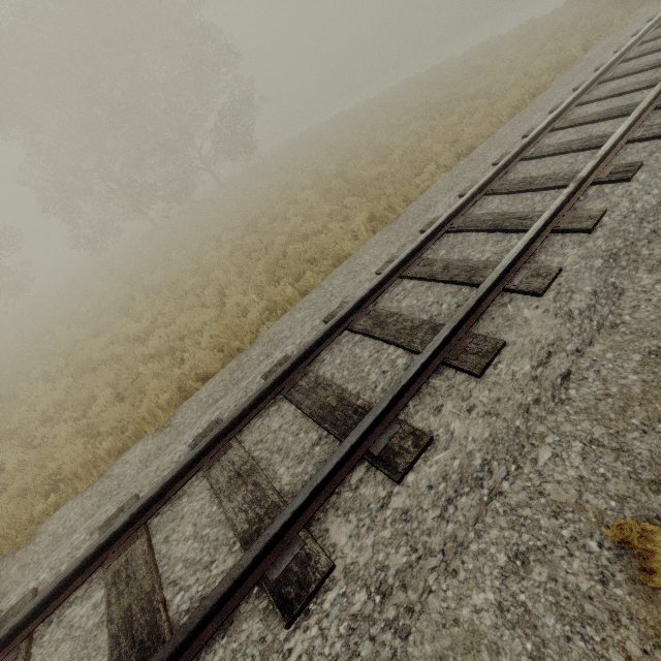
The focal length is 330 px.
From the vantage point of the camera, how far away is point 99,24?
21.3 meters

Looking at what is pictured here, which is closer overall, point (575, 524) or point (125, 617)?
point (575, 524)

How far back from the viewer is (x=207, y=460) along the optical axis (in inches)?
148

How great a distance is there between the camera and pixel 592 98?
6863 mm

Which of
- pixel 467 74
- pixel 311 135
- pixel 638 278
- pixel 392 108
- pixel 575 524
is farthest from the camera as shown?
pixel 311 135

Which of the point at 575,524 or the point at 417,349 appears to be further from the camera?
the point at 417,349

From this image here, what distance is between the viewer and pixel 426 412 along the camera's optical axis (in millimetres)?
3055

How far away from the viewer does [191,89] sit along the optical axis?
90.6ft

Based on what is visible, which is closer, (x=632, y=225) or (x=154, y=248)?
(x=632, y=225)

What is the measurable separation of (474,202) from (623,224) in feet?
7.40

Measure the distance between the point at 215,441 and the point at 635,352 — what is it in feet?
13.7

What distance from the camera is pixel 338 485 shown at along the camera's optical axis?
2822 mm

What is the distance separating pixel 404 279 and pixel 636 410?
3050mm

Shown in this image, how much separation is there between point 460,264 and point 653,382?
7.99 feet

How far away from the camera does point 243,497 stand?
3.17 meters

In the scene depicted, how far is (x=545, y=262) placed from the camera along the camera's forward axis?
385 cm

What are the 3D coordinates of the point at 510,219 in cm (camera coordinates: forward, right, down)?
(477, 260, -160)

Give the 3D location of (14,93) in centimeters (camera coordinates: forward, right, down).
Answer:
(2016, -1924, -1446)

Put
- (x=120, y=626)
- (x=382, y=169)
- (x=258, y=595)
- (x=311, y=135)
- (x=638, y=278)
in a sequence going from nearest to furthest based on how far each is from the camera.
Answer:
(x=258, y=595) → (x=120, y=626) → (x=638, y=278) → (x=382, y=169) → (x=311, y=135)

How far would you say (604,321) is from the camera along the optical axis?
312 cm

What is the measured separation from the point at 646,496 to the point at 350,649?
2.10 metres

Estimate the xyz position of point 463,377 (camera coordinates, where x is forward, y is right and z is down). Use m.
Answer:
(3.16, 1.27, 0.45)
